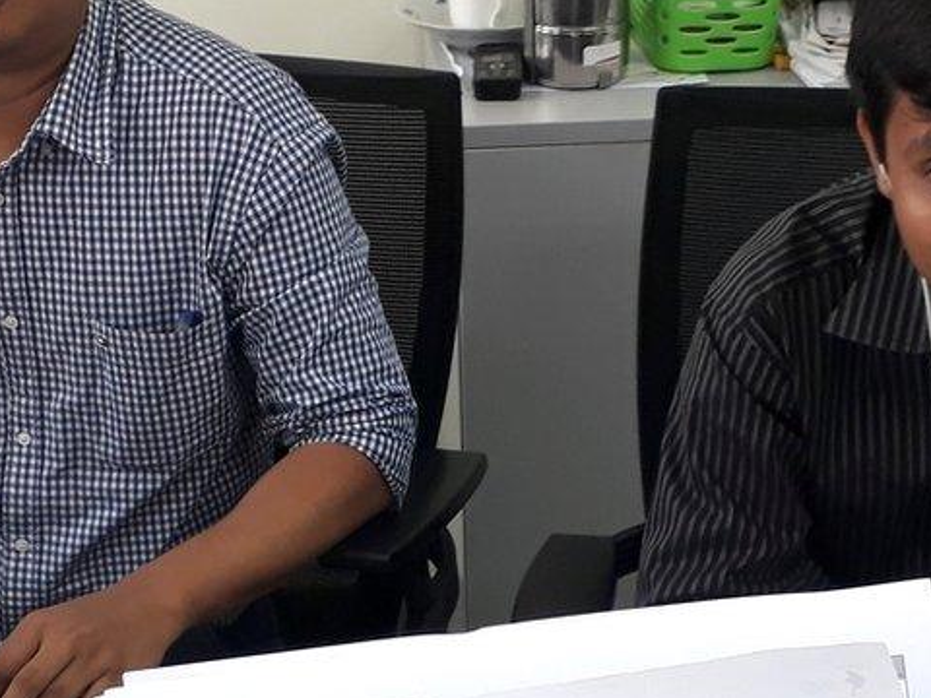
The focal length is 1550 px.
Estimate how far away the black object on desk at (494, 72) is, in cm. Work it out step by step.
Edge pixels: (497, 43), (497, 101)
True size ~ 7.7 cm
Apparent size = 101 - 43 = 58 px
Depth = focal length * true size / apparent size = 1550 * 7.7 / 58 = 205.8 cm
